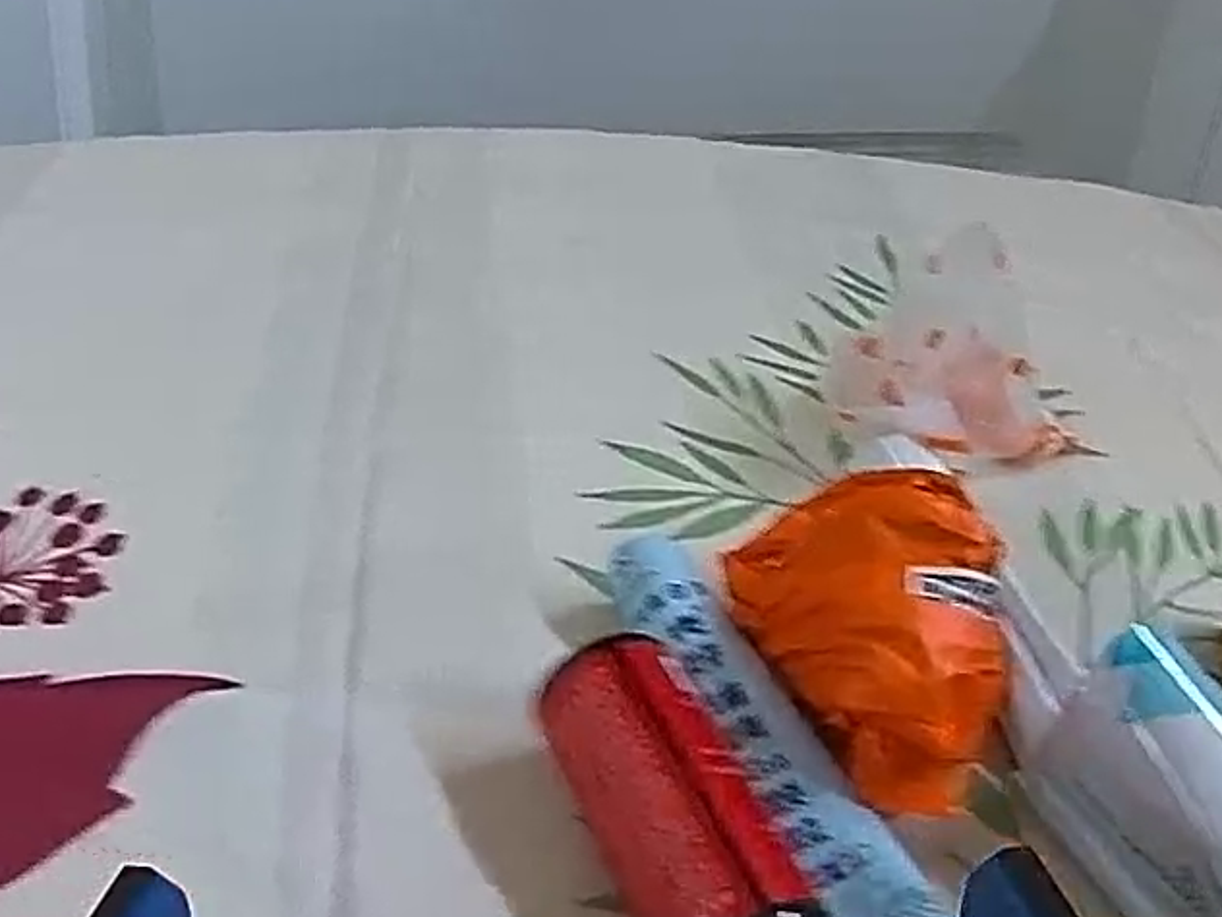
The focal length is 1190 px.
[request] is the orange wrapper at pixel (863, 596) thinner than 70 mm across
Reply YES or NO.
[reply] YES
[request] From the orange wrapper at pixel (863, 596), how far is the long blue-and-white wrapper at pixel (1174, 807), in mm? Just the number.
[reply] 57
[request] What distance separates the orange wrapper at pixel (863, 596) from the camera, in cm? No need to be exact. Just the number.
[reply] 17
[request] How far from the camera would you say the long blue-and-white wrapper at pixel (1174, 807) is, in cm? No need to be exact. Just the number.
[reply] 15
